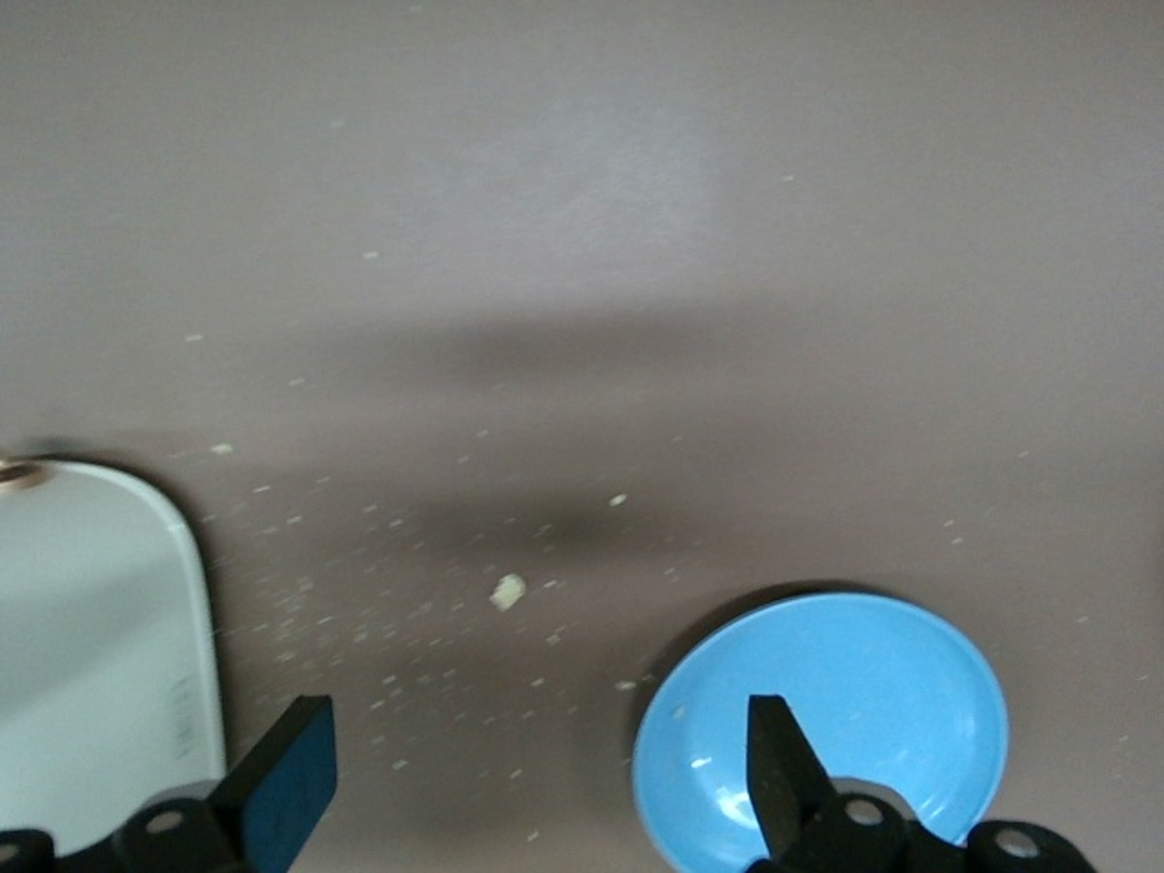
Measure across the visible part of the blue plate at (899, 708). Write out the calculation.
Physical size ~ 19.5 cm
Edges: (636, 752), (1002, 701)
Apparent size = sqrt((1002 - 636)**2 + (752 - 701)**2) = 370 px
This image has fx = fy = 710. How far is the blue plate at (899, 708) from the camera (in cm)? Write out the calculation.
Depth = focal length * physical size / apparent size = 710 * 19.5 / 370 = 37.4 cm
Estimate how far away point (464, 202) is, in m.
0.32
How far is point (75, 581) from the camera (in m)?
0.27
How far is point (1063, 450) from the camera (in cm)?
35.9
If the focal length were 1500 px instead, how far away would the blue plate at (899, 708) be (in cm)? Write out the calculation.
Depth = focal length * physical size / apparent size = 1500 * 19.5 / 370 = 79.1 cm
